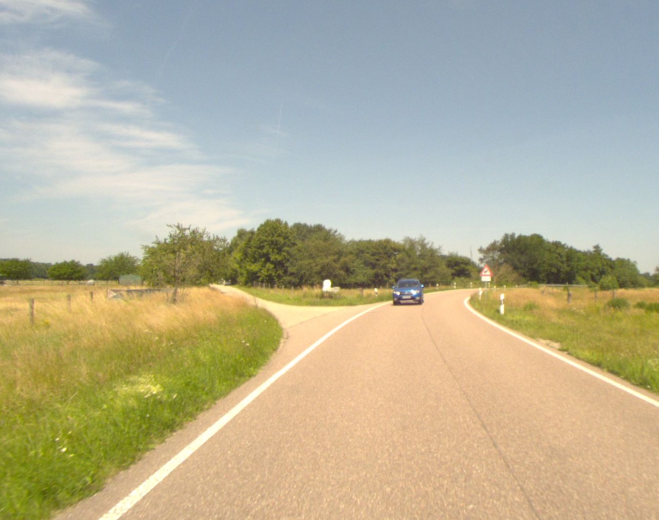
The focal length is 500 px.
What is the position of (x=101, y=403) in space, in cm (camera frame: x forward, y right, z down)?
(726, -311, 201)

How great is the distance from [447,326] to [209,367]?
10525 mm

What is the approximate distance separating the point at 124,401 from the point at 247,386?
7.80 feet

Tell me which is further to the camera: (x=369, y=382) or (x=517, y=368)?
(x=517, y=368)

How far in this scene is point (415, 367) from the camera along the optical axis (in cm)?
903

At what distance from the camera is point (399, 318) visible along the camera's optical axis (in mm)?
20171

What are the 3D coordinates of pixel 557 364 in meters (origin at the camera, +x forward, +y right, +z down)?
(9.48, 4.66, 2.14)

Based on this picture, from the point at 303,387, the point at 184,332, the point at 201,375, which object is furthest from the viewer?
the point at 184,332

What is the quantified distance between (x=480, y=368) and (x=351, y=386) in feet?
8.93

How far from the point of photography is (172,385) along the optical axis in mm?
7313

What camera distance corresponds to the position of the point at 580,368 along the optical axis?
9254 mm

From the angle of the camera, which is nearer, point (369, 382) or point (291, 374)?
point (369, 382)

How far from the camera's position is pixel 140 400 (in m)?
5.92

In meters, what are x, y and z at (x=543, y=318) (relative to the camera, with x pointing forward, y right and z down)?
(19.26, 8.81, 2.41)

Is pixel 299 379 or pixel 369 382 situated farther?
pixel 299 379

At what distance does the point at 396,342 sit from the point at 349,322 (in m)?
6.51

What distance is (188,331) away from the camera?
12664 mm

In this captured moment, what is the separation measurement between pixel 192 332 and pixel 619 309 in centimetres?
2086

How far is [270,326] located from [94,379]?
8787mm

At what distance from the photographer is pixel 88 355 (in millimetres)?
9330

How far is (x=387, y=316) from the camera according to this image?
21.7 meters

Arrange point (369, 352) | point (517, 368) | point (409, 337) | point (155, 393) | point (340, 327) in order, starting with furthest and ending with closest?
point (340, 327)
point (409, 337)
point (369, 352)
point (517, 368)
point (155, 393)

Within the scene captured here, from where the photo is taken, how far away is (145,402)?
19.5ft
